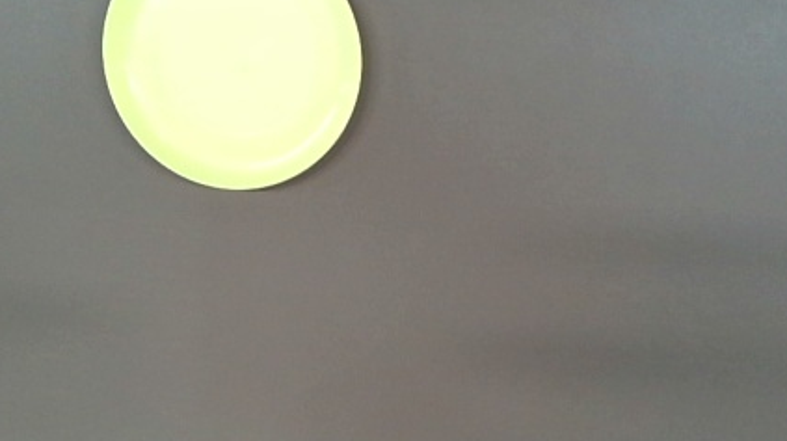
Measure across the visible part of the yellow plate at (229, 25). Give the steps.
Real size ≈ 18.6 cm
Edges: (103, 55), (360, 55)
Apparent size = 360 - 103 = 257 px
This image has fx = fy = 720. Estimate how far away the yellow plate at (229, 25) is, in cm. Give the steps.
Distance from the camera = focal length · real size / apparent size = 720 · 18.6 / 257 = 52.1 cm
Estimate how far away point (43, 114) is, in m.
0.546
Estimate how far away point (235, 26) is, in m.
0.524
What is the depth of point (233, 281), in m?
0.588
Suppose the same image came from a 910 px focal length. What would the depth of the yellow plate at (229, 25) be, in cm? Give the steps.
Distance from the camera = focal length · real size / apparent size = 910 · 18.6 / 257 = 65.9 cm
